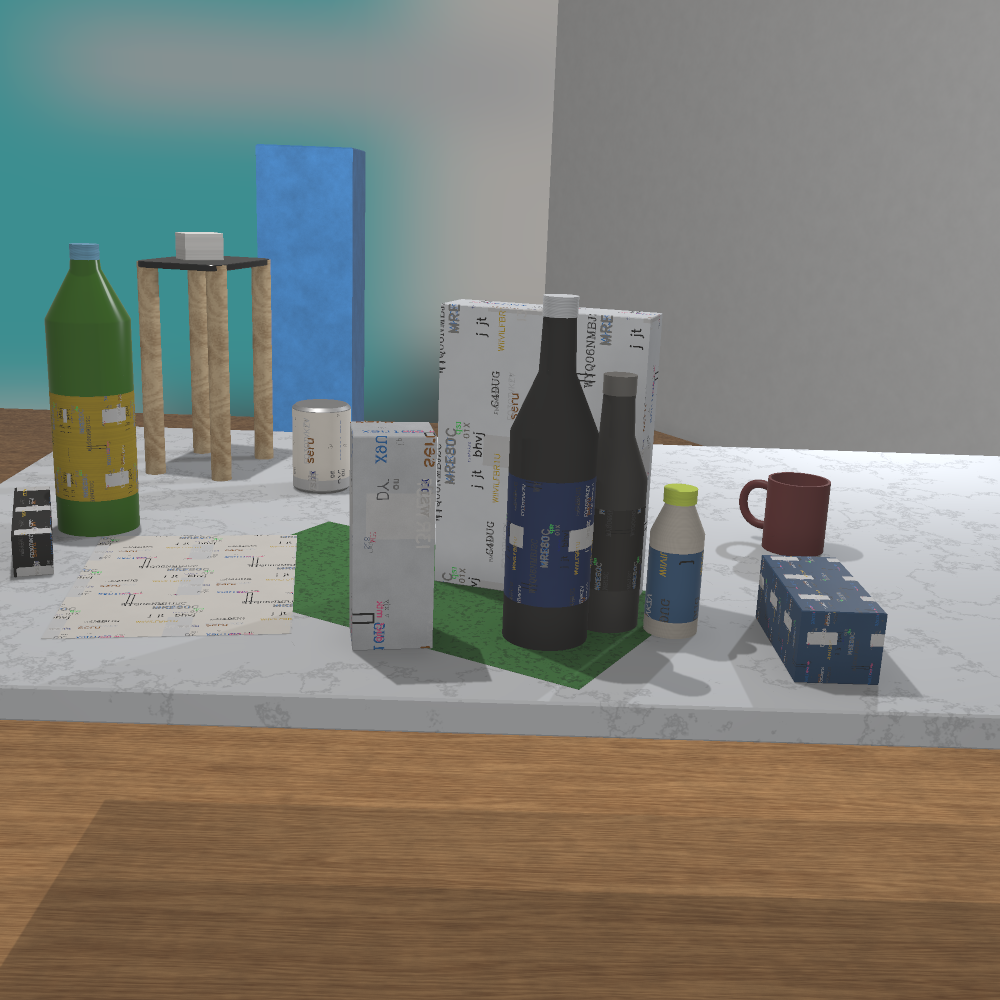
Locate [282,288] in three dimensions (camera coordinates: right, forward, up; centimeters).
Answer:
(-62.2, 333.9, 60.5)

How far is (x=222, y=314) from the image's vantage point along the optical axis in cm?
147.3

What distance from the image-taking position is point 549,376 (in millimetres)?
971

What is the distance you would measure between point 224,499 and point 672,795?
1.220 metres

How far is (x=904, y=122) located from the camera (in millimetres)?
4264

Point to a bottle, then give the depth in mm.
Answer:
(675, 566), 1031 mm

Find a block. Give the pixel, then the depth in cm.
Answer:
[199,246], 150.9 cm

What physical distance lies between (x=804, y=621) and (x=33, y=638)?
0.648m

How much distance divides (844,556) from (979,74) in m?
3.312

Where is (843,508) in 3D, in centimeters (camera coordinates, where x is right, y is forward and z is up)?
(44.4, 151.0, -1.1)

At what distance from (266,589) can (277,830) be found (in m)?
1.109

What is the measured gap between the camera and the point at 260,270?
1.583 meters

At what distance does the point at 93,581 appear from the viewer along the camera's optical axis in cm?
113.7

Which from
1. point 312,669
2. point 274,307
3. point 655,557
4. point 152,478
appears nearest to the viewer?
point 312,669

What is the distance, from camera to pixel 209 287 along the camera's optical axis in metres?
1.462

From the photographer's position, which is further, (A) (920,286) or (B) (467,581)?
(A) (920,286)

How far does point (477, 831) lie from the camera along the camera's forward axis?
6.971ft

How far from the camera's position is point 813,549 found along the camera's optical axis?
4.267 ft
